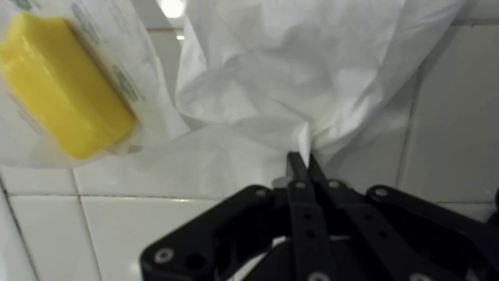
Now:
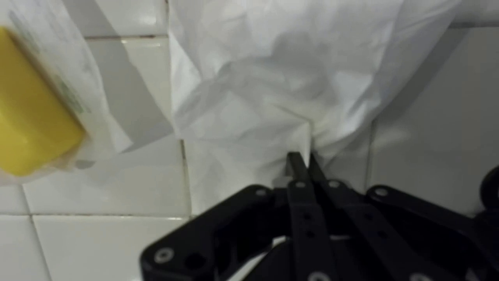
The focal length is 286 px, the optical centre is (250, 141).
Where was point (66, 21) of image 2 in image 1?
[130, 15]
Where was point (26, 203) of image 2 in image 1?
[75, 185]
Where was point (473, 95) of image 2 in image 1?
out of view
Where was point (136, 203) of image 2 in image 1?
[179, 186]
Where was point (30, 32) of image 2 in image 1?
[91, 24]
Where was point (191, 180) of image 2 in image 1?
[233, 166]
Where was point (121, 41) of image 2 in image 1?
[174, 33]
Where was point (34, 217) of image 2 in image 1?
[82, 197]
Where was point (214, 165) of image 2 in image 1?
[255, 152]
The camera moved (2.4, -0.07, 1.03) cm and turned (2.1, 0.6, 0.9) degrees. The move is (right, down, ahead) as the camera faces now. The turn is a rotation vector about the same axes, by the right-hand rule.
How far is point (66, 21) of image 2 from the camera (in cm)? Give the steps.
Same point in image 1: (130, 15)
Lens distortion: small
Corrected for the turn = (130, 15) rotated by (-2.1, -0.6, -0.9) degrees = (126, 29)
Parallax in x = 126 − 66 = 60 px
Pixels from centre = 126 − 250 = -124 px
Depth = (focal length × move right − pixels from centre × move ahead) / parallax = (286 × 2.4 − (-124) × 1.03) / 60 = (686.4 − (-127.72)) / 60 = 814.12 / 60 = 13.6 cm
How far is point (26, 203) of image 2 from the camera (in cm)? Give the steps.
Same point in image 1: (75, 185)
Lens distortion: small
Corrected for the turn = (75, 185) rotated by (-2.1, -0.6, -0.9) degrees = (70, 199)
Parallax in x = 70 − 26 = 44 px
Pixels from centre = 70 − 250 = -180 px
Depth = (focal length × move right − pixels from centre × move ahead) / parallax = (286 × 2.4 − (-180) × 1.03) / 44 = (686.4 − (-185.4)) / 44 = 871.8 / 44 = 19.8 cm
